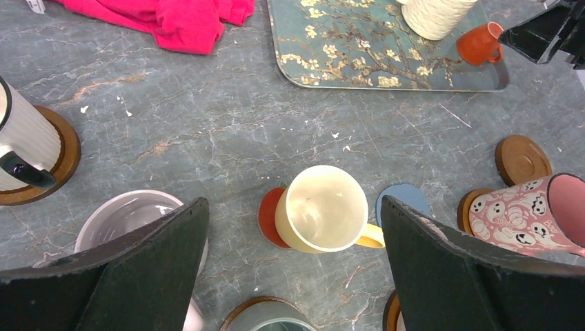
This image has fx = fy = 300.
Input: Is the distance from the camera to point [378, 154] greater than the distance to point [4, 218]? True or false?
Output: True
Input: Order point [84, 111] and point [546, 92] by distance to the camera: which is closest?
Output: Point [84, 111] is closer to the camera.
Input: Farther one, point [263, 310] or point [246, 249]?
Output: Point [246, 249], it's more distant.
